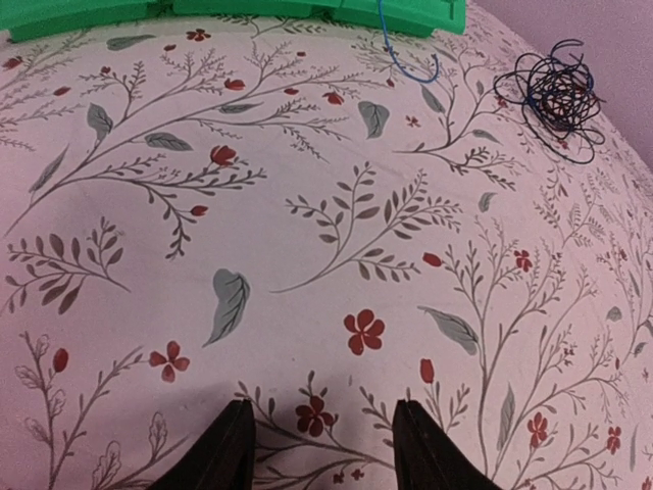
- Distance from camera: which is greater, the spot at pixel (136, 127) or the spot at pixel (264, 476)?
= spot at pixel (136, 127)
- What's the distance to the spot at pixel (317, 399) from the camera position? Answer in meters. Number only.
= 0.107
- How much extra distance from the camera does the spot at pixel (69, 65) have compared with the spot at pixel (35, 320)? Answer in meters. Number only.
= 0.059
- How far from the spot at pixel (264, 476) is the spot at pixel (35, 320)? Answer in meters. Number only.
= 0.093
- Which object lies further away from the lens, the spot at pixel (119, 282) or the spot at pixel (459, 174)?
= spot at pixel (459, 174)
